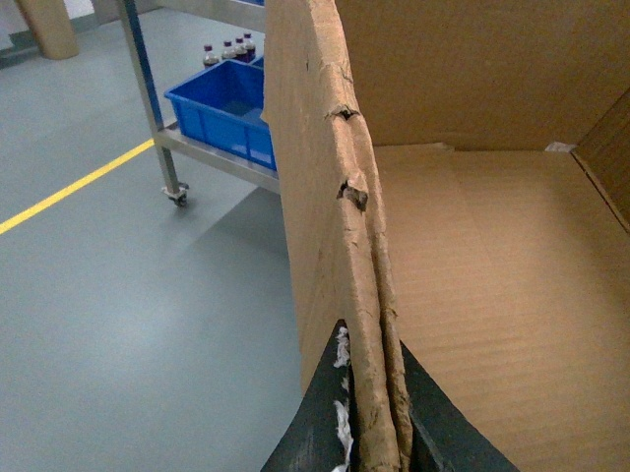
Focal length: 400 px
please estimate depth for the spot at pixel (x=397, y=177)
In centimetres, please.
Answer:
34.3 cm.
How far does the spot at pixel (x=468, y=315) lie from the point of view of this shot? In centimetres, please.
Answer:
28.2 cm.
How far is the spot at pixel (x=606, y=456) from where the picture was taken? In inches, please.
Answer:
9.5 in.
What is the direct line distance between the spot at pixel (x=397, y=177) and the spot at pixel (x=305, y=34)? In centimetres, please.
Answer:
21.3 cm.
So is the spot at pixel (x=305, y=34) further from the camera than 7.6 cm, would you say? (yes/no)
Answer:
Yes.
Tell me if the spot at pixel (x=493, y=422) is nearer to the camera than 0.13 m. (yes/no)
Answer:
No.
